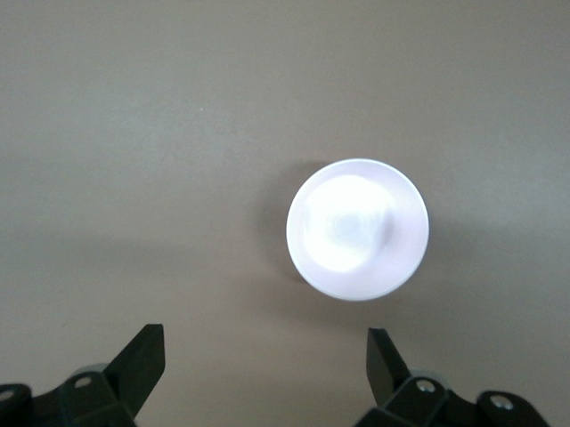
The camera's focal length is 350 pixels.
pixel of the pink bowl ... [356, 229]
